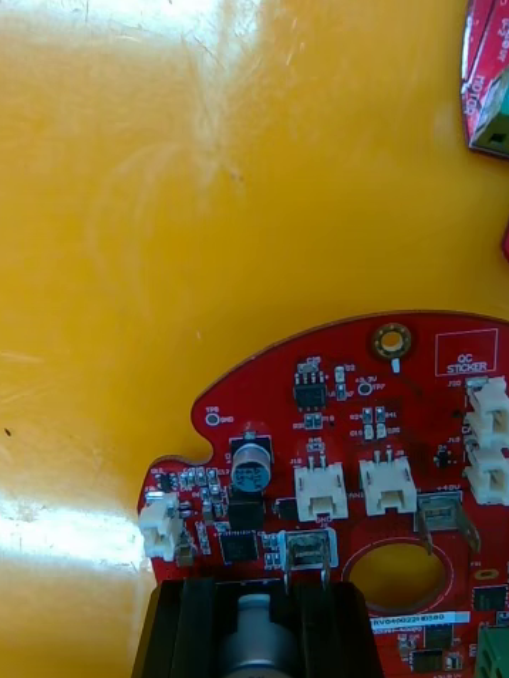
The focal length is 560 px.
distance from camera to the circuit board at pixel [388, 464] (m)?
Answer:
Around 0.10 metres.
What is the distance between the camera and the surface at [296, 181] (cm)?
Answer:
The depth is 9 centimetres.
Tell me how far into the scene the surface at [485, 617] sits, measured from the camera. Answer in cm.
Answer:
Around 11 centimetres.
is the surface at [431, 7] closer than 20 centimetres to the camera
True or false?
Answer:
True
